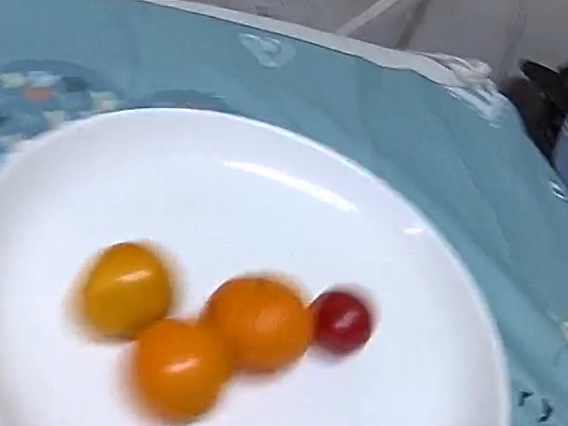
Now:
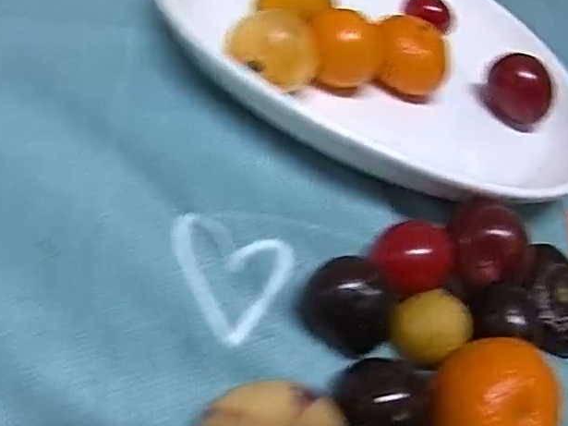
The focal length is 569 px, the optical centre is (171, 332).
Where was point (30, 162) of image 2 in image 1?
out of view
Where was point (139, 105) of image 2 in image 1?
out of view
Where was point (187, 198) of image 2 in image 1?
out of view
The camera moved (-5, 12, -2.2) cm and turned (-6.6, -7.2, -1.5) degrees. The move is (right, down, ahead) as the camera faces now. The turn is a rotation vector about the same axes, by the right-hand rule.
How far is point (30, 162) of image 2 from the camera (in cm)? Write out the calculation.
In image 1: out of view, so can't triangulate
Depth: about 19.9 cm
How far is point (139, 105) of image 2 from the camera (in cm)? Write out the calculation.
In image 1: out of view, so can't triangulate
Depth: about 22.2 cm
